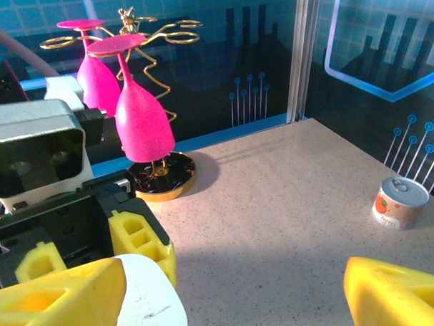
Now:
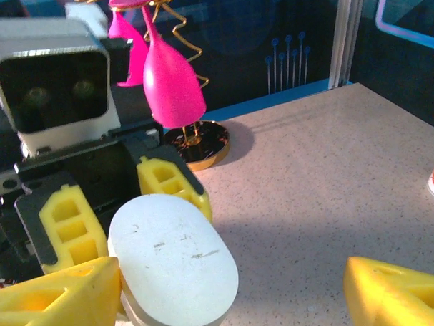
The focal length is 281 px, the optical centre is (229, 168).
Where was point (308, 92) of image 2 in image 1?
[268, 125]
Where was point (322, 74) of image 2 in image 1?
[280, 109]
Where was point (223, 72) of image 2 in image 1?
[189, 106]
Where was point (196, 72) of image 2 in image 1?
[164, 107]
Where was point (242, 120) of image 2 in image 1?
[208, 151]
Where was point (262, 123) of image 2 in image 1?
[227, 155]
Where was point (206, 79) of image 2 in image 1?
[174, 114]
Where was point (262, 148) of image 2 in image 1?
[227, 179]
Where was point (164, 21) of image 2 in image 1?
[135, 59]
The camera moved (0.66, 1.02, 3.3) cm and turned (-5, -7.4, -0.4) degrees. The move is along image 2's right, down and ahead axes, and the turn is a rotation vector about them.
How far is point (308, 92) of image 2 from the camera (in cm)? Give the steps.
In image 1: (268, 125)
Lens distortion: small
Corrected for the turn = (268, 125) rotated by (5, 7.4, 0.4) degrees = (307, 98)
Parallax in y = 98 − 92 = 6 px, too small to triangulate
Estimated depth ≈ 77.8 cm
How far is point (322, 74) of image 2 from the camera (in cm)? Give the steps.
In image 1: (280, 109)
Lens distortion: small
Corrected for the turn = (280, 109) rotated by (5, 7.4, 0.4) degrees = (321, 81)
Parallax in y = 81 − 74 = 7 px, too small to triangulate
Estimated depth ≈ 78.8 cm
